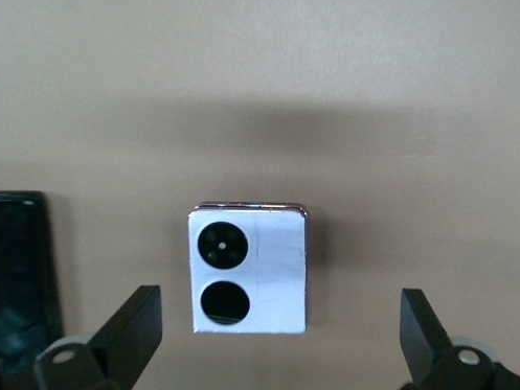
Prompt: Is the black phone located at (15, 305) still farther away than 200 mm along the line the tool tip is pointing? Answer yes or no.
Response: no

Prompt: I need to point straight at the black phone located at (15, 305). How much left/right, how much up/down? Use a full sentence.
Response: The end effector points straight at the black phone located at (15, 305) after shifting 193 mm left and 61 mm down.

